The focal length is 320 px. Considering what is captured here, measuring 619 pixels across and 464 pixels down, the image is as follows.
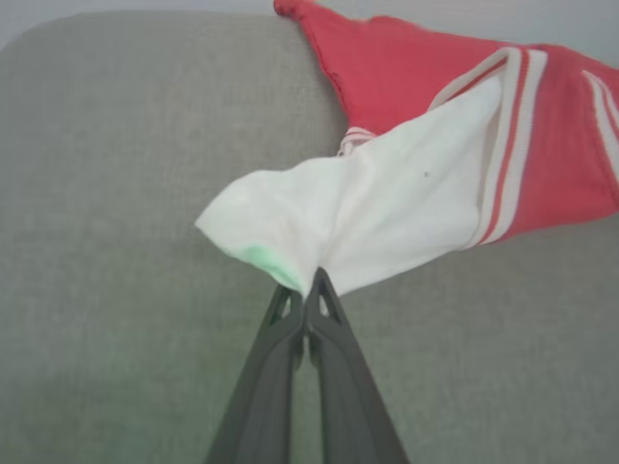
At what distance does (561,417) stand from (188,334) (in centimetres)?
18.8

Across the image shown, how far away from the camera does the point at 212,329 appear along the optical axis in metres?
0.158

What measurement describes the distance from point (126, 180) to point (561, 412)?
27.2 cm

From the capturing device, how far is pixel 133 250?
174 millimetres

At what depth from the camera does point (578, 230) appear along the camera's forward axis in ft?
0.646

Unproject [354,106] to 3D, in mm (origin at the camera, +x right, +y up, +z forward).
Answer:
(33, 92, 229)

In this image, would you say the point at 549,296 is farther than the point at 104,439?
Yes

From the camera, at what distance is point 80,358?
150mm

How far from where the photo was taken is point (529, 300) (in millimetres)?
175

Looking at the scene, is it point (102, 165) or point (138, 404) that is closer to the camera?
point (138, 404)

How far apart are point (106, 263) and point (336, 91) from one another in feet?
0.641

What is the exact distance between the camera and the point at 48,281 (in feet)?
0.546

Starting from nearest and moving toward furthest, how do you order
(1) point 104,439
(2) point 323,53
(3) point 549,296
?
(1) point 104,439 < (3) point 549,296 < (2) point 323,53

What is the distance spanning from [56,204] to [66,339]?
0.279ft

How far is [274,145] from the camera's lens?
0.212 meters

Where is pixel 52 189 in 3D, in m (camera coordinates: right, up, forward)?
(-0.162, 0.027, 0.193)

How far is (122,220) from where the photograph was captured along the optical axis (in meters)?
0.182
